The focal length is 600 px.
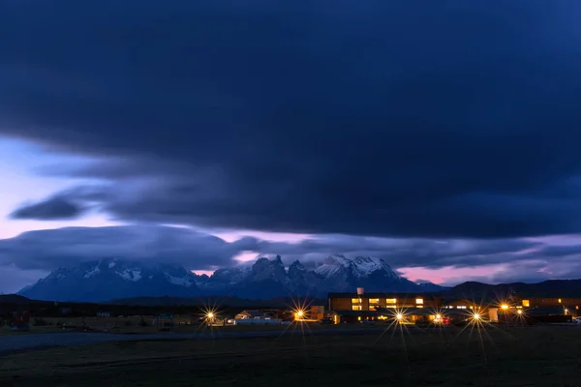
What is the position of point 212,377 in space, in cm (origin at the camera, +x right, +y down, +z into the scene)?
(-483, 1144, 3706)

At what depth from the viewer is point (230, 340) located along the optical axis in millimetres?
77188

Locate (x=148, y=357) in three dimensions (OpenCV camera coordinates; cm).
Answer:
(-1231, 1425, 5188)

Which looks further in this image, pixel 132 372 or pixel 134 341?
pixel 134 341

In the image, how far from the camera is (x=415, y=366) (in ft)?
143

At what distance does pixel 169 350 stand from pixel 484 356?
30034 mm

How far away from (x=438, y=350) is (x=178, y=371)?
2794 cm

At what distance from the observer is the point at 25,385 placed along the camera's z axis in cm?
3469

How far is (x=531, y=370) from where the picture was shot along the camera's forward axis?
40125mm

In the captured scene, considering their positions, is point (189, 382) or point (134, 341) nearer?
point (189, 382)

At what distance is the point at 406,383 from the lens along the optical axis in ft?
112

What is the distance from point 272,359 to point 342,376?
12160 mm

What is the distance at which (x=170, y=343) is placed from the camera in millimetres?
70250

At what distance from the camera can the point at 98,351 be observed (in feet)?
198

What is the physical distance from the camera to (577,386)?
105 ft

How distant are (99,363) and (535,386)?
105 feet

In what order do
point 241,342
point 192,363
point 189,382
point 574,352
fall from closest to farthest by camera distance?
point 189,382 → point 192,363 → point 574,352 → point 241,342

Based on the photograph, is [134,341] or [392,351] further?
[134,341]

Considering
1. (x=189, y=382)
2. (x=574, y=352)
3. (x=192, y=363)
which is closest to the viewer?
(x=189, y=382)

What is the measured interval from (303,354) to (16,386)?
2540cm

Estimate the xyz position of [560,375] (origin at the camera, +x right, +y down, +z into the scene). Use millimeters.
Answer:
(16485, 11158, 36531)

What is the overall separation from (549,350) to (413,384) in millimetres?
29102

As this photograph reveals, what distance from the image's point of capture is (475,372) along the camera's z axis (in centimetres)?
3900
